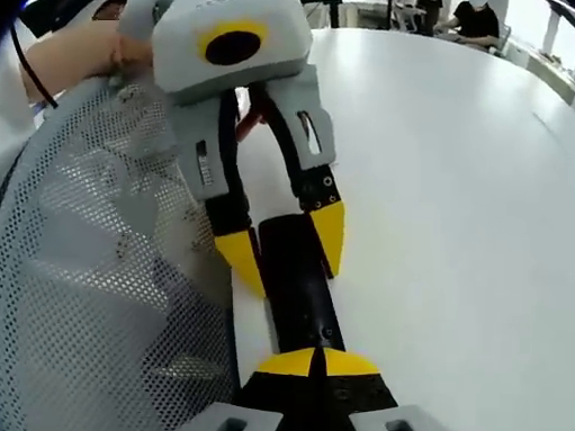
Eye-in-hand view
Input: How far would I have to move to get from the remote @ column 301, row 288 to the surface at column 442, row 329 in a straight line? Use cm. Reply in plain English.
Output: The remote @ column 301, row 288 and the surface at column 442, row 329 sit about 10.1 centimetres from each other.
Input: Could you work out the distance between the surface at column 433, row 292 and the surface at column 359, row 137? Use cm. Reply in plain English.
Output: distance from the surface at column 433, row 292 to the surface at column 359, row 137 is roughly 16.5 centimetres
Input: camera to the surface at column 398, row 223 distance pls
Use cm. Reply in plain English.
Output: In this image, the depth of the surface at column 398, row 223 is roughly 16.9 centimetres.
Input: Check whether the distance from the camera to the remote @ column 301, row 288 is below 10 centimetres.
Output: No
